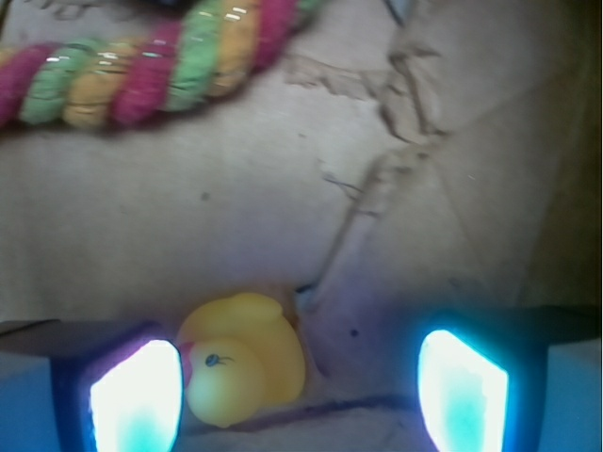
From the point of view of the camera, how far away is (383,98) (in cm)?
7.5

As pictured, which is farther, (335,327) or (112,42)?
(335,327)

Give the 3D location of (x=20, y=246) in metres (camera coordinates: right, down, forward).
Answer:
(-0.071, 0.004, 0.078)

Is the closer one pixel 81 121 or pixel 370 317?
pixel 81 121

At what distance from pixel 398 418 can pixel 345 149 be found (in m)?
0.076

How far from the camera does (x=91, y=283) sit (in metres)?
0.081

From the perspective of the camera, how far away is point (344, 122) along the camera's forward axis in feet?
0.253

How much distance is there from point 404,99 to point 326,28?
0.025m

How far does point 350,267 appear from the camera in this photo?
0.273 ft

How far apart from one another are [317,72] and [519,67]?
53 millimetres

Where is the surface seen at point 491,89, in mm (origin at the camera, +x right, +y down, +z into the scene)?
(52, -36, 75)

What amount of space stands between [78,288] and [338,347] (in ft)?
0.240

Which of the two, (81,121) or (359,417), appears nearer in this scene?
(81,121)

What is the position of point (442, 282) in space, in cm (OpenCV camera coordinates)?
(4.3, 1.4, 8.5)

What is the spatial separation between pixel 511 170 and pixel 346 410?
0.080 metres

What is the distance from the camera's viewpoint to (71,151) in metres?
0.074

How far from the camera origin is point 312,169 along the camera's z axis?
79 millimetres

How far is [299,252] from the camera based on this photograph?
0.083 metres

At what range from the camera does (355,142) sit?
7.8 cm

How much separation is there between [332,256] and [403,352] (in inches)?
1.41

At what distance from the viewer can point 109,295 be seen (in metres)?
0.082
